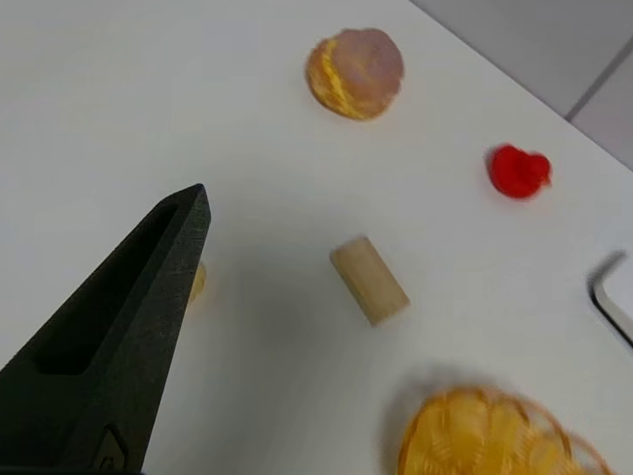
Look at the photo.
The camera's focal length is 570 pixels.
(1) Which one is more distant from the lens: point [385, 326] or point [587, 181]?
Solution: point [587, 181]
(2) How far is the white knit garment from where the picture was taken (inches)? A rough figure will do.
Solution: not in this picture
(3) Does the gap between the lens and point [148, 136] exceed 30 inches? (yes/no)
Solution: no
